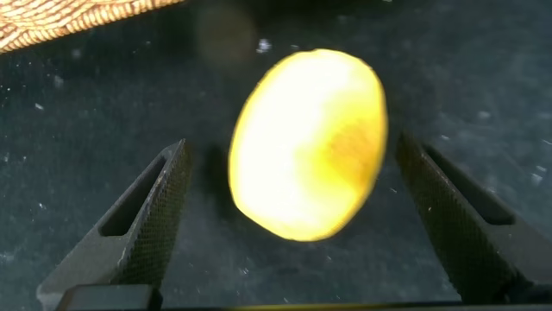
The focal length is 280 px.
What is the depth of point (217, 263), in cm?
16.7
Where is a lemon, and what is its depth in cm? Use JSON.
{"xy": [305, 158], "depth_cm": 8.9}
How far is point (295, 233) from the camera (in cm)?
10.7
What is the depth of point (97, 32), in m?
0.131
